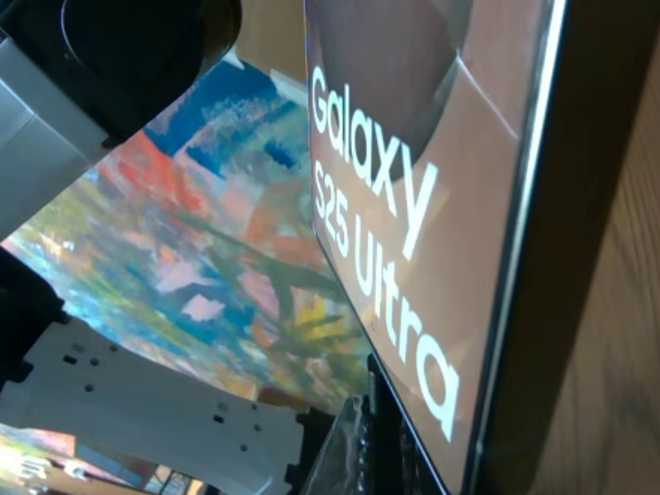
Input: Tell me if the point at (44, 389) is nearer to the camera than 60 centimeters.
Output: yes
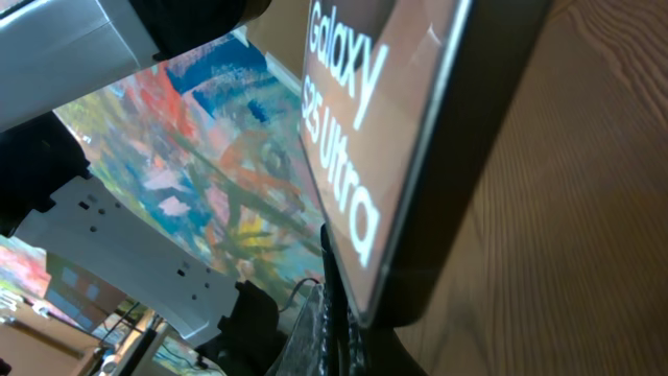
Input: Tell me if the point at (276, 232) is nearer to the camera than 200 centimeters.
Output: yes
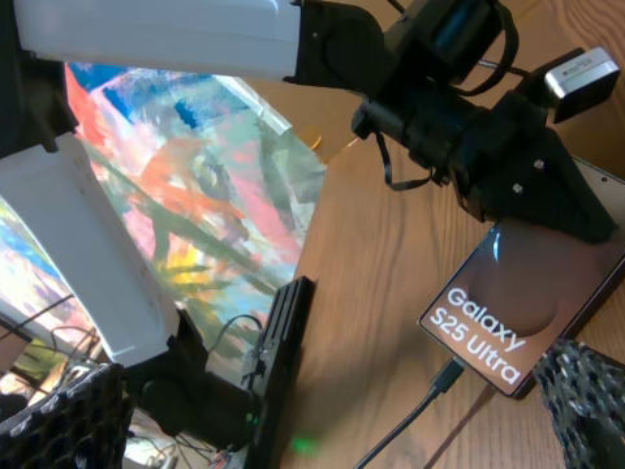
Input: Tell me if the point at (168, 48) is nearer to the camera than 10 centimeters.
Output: no
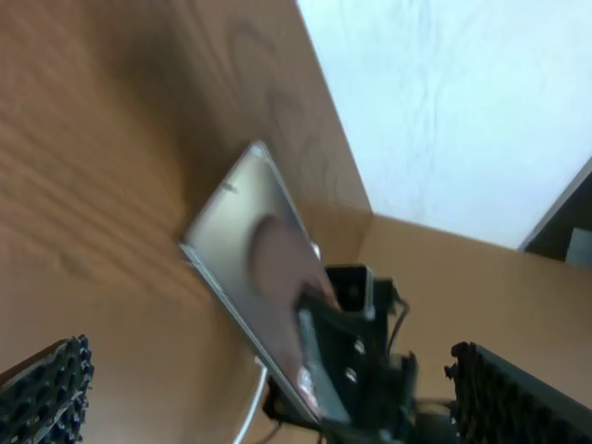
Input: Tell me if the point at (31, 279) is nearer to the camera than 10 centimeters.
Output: no
